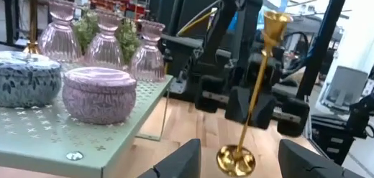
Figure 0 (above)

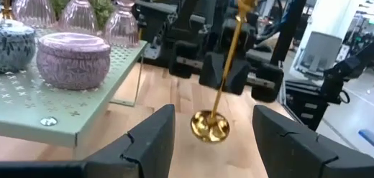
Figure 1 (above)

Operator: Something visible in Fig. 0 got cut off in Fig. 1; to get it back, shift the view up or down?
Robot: up
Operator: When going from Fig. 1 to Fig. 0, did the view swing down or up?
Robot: up
